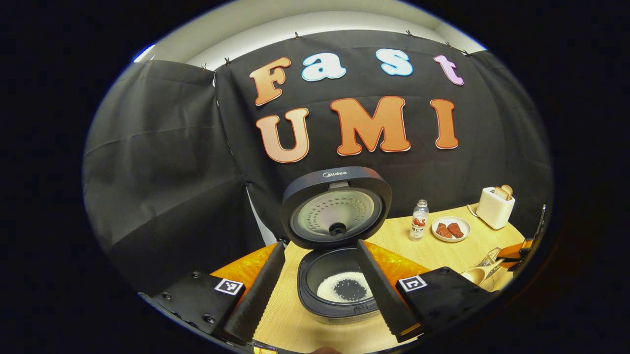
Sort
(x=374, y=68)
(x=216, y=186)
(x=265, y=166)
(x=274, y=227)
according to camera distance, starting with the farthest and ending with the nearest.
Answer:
1. (x=274, y=227)
2. (x=265, y=166)
3. (x=216, y=186)
4. (x=374, y=68)

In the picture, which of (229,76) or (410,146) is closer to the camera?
(410,146)

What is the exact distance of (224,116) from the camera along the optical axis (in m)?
0.866

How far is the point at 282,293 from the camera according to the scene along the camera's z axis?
14.77 inches

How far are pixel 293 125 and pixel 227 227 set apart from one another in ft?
2.478

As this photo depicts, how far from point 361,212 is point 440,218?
0.572 metres

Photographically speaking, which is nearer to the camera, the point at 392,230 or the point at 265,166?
the point at 392,230

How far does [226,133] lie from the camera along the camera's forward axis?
0.896m

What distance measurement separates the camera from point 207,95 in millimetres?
737

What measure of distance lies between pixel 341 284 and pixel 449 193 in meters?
0.690

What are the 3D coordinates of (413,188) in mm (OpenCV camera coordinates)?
(476, 53, 658)

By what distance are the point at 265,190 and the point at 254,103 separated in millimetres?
660

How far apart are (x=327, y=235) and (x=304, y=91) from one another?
761 mm

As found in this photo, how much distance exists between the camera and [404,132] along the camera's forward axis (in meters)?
0.604

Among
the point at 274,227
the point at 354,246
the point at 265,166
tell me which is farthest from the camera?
the point at 274,227

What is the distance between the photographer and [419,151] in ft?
1.965

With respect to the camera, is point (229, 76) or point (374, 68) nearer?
point (374, 68)

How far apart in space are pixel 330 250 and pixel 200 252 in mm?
651

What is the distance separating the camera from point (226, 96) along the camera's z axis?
0.841 m

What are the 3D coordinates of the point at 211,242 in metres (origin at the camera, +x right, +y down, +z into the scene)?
(-0.542, 0.374, 0.628)

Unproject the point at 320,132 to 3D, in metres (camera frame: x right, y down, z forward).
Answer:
(0.025, -0.263, 0.750)

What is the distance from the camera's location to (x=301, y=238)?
0.355m

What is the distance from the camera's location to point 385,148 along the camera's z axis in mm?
662
